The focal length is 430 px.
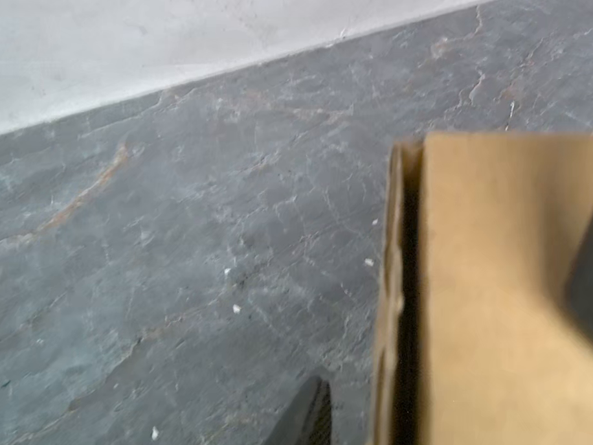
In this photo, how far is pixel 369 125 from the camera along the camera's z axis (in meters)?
0.318

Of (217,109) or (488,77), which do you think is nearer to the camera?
(488,77)

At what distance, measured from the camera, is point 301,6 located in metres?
0.405

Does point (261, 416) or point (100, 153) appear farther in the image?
point (100, 153)

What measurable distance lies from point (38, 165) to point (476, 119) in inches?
12.31

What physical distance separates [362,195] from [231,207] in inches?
3.26

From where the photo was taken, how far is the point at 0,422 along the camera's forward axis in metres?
0.248

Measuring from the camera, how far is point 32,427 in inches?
9.55

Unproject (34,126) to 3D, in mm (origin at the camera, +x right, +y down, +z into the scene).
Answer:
(-191, -73, 392)

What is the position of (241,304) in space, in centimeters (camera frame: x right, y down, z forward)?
(-2.5, 3.8, 25.3)

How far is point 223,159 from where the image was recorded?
32.7 cm

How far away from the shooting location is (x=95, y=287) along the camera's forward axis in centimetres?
28.3

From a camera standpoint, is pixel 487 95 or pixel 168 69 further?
pixel 168 69

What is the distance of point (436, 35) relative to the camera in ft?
1.232

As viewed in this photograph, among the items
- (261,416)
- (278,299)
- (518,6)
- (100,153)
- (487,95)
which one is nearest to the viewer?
(261,416)

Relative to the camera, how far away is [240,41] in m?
0.416

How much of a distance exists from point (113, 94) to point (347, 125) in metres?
0.206

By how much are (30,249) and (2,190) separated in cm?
6.5

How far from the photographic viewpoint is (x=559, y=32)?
343 mm

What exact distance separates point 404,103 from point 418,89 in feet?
0.073

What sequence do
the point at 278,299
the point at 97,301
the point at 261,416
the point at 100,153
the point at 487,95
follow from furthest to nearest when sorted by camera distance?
the point at 100,153
the point at 487,95
the point at 97,301
the point at 278,299
the point at 261,416

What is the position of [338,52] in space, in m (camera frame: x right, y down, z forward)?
(0.038, -0.144, 0.384)

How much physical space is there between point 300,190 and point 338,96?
9.6 cm
